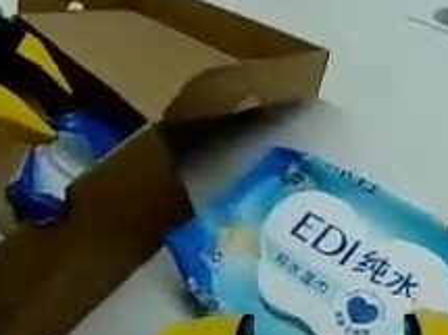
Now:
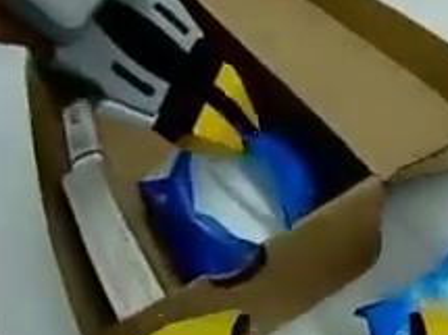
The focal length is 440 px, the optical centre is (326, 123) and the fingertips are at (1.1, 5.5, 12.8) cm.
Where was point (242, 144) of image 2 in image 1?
[46, 123]
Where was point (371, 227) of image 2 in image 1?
[168, 173]
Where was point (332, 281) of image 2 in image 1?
[151, 228]
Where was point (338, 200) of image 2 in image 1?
[120, 148]
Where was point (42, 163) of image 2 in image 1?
out of view
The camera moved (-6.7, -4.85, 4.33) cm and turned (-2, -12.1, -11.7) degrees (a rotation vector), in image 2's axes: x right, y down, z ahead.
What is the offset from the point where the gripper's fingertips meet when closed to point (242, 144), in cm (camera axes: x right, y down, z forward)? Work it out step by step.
Match in image 1: (46, 123)
Lens distortion: too large to triangulate
Depth by eye ≈ 26.1 cm
Right of the camera = (x − centre x) × depth ÷ focal length = (242 − 326) × 26.1 ÷ 440 = -5.0 cm
Down from the camera = (y − centre y) × depth ÷ focal length = (144 − 123) × 26.1 ÷ 440 = 1.2 cm
From the fingertips = (right, down, depth) − fingertips = (-5.0, 1.2, 26.1) − (1.1, 5.5, 12.8) = (-6.1, -4.3, 13.3) cm
Between the fingers? no
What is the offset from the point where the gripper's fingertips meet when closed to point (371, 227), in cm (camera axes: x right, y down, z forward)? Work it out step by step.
Match in image 1: (168, 173)
Lens distortion: too large to triangulate
Depth by eye ≈ 22.0 cm
Right of the camera ≈ 2.3 cm
Down from the camera ≈ 5.4 cm
From the fingertips = (right, down, depth) − fingertips = (2.3, 5.4, 22.0) − (1.1, 5.5, 12.8) = (1.2, -0.1, 9.2) cm
Between the fingers? no
